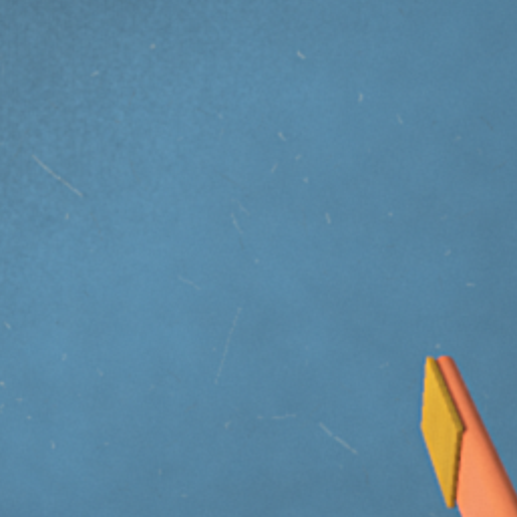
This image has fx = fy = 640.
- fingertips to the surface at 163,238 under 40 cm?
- yep
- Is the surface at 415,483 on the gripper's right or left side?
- right
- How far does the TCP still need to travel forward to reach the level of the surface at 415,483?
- 21.8 cm
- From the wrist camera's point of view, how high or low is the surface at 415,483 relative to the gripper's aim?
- 23.4 cm down
